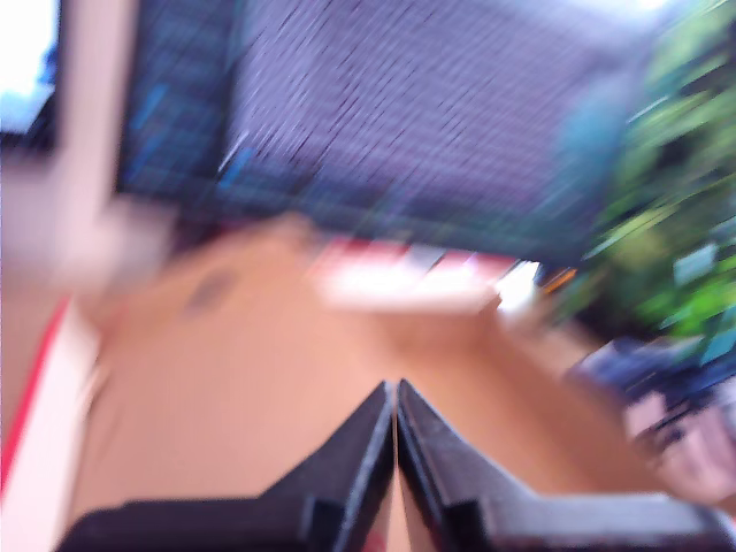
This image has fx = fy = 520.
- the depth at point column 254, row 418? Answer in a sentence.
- The scene depth at point column 254, row 418 is 12.3 inches.
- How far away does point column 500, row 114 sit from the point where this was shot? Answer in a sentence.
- Measured from the camera, point column 500, row 114 is 21.8 inches away.
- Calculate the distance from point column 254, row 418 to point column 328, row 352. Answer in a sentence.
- Measured point to point, point column 254, row 418 and point column 328, row 352 are 2.5 inches apart.
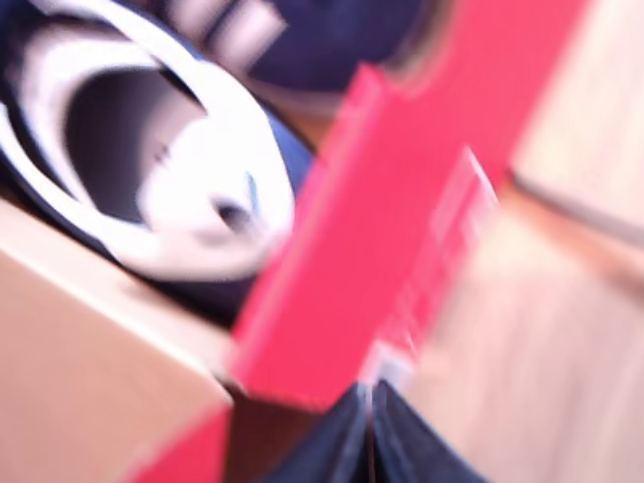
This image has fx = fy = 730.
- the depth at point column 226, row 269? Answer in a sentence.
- The scene depth at point column 226, row 269 is 8.9 inches.
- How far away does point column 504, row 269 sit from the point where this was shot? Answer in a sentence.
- Measured from the camera, point column 504, row 269 is 10.7 inches away.
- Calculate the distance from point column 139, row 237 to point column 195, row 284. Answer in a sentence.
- Measured point to point, point column 139, row 237 and point column 195, row 284 are 1.0 inches apart.
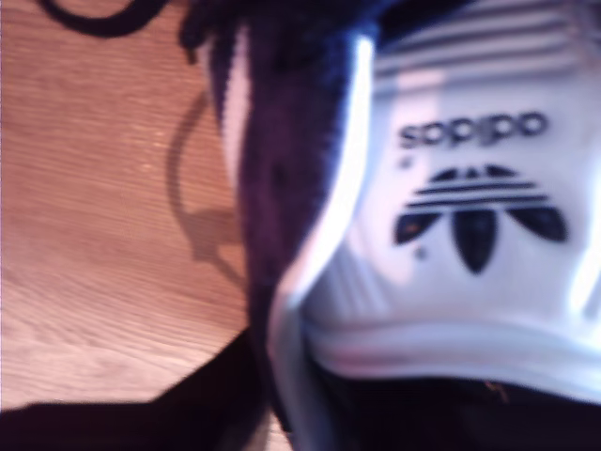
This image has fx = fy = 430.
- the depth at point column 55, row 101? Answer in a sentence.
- The scene depth at point column 55, row 101 is 5.3 inches.
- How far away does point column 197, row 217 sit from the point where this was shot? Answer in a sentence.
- Measured from the camera, point column 197, row 217 is 5.8 inches away.
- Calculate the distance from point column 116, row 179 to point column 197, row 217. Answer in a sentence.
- Measured point to point, point column 116, row 179 and point column 197, row 217 are 1.1 inches apart.
